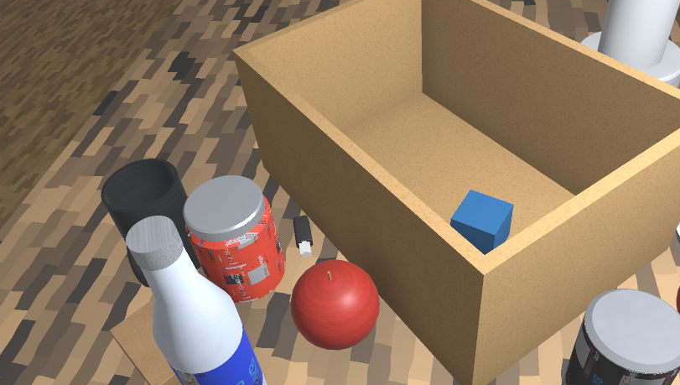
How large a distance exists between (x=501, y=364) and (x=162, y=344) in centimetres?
28.0

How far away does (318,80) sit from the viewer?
2.269 ft

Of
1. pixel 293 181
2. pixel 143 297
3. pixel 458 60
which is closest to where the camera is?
pixel 143 297

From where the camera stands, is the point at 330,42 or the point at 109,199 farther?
the point at 330,42

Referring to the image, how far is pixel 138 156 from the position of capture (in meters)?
0.780

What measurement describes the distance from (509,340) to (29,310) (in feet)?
1.601

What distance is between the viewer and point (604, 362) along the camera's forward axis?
0.386 metres

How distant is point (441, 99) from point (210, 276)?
39.5 centimetres

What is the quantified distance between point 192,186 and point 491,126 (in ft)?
1.243

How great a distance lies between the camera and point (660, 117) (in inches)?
19.79

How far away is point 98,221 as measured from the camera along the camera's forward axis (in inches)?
27.48

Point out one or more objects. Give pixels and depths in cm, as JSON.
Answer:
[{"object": "plug", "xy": [303, 235], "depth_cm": 62.8}, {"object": "jar", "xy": [235, 236], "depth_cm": 52.0}, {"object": "bottle", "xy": [193, 316], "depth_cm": 38.1}, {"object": "block", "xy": [483, 221], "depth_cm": 56.7}]

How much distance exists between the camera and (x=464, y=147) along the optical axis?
0.717 metres

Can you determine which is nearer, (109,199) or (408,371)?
(408,371)

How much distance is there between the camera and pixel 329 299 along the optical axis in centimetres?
49.3

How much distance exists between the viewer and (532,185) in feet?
2.157

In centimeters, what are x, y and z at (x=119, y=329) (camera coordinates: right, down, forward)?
(-20.8, 12.9, 54.3)

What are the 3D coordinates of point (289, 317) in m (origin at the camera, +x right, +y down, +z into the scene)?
(-0.050, 0.123, 0.570)
